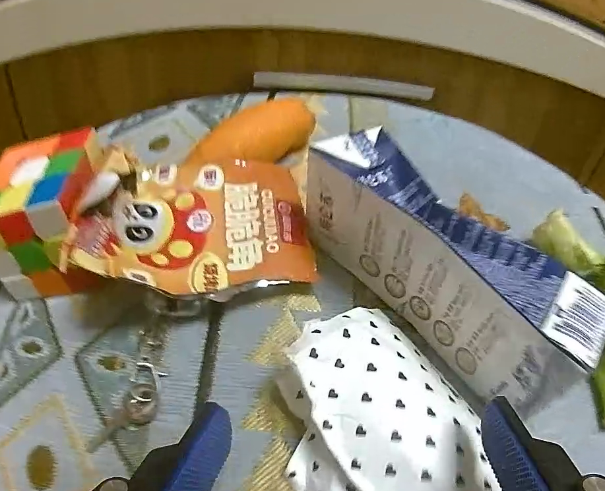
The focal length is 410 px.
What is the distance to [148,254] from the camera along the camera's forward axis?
16.1cm

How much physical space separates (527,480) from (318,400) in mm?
67

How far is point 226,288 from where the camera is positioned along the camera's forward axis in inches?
6.39

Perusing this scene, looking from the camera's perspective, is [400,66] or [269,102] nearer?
[269,102]

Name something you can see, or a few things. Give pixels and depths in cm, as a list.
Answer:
- orange snack bag (200,229): 18.0 cm
- carrot (259,129): 21.8 cm
- flattened blue-and-white milk carton (423,261): 13.8 cm

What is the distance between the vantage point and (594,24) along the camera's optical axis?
317 millimetres

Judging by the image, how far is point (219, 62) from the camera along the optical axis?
293mm

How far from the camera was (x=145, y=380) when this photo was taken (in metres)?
0.148

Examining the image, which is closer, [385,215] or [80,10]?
[385,215]

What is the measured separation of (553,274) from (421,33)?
22.5cm

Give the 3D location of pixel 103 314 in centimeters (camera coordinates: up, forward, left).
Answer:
(-2.8, 16.8, 9.2)

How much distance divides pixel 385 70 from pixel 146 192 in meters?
0.213

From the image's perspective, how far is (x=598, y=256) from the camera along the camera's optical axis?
17.3 centimetres

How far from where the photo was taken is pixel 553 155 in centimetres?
36.2

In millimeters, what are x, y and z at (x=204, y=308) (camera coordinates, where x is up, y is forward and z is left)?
(-26, 170, 43)

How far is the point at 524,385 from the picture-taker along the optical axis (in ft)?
0.381

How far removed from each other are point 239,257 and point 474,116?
0.890 feet
